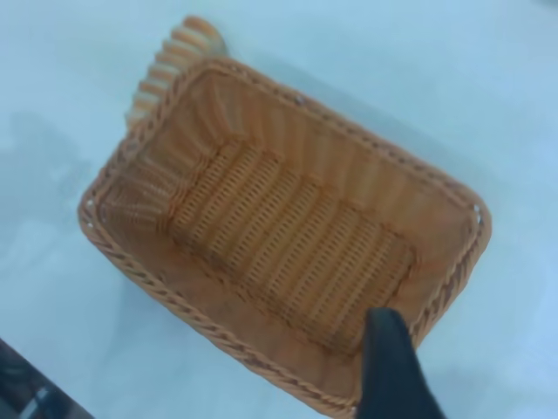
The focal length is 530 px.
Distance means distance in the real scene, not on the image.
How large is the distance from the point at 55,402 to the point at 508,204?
1.200 meters

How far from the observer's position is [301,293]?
1.572ft

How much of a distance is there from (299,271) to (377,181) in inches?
4.25

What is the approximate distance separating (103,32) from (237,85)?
236 mm

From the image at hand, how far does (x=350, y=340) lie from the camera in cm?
46.1

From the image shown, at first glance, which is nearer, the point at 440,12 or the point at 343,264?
the point at 343,264

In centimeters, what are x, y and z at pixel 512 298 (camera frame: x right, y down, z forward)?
(20.6, 7.4, 46.4)

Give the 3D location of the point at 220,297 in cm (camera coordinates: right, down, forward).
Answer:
(-4.7, 7.3, 45.9)

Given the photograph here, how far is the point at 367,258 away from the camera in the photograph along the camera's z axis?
1.572 feet

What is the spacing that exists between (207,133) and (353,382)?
0.882 ft

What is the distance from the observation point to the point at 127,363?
498mm

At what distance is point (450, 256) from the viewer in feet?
1.331

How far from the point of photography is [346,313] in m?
0.468

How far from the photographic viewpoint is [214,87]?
486mm

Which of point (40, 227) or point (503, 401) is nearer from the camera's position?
point (503, 401)

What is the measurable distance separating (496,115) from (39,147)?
475 mm

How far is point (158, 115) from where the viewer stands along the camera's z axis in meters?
0.460

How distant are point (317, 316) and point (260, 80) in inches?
8.42

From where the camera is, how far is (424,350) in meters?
0.463

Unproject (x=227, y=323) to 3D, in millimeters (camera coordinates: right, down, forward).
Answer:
(-38, 87, 418)
